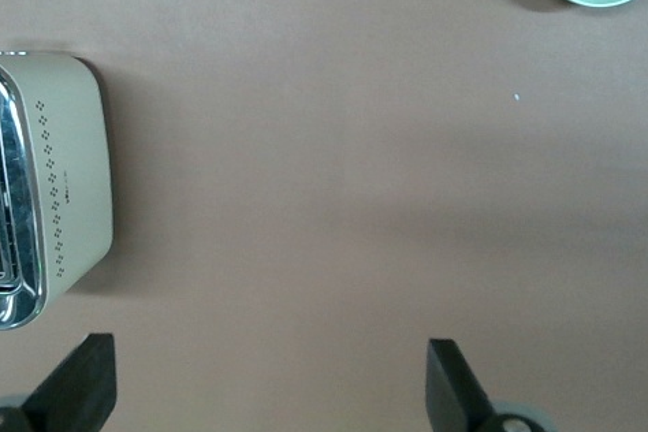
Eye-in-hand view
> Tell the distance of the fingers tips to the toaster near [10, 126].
0.375 metres.
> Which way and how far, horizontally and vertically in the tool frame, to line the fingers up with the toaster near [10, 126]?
Left 0.236 metres and up 0.072 metres.
